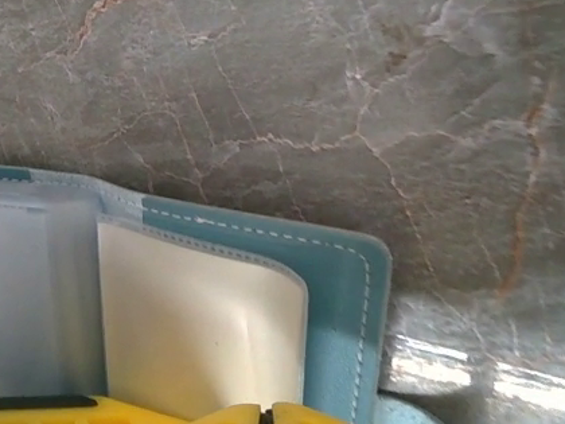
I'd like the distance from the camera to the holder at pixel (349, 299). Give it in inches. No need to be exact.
About 4in.
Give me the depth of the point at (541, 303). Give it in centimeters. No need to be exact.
The depth is 10cm.
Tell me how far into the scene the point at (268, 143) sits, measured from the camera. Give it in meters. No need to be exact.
The depth is 0.12m.
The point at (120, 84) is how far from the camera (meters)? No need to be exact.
Its depth is about 0.13m.
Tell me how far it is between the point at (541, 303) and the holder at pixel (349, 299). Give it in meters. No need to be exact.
Looks like 0.04m.
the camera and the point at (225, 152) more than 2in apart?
Yes
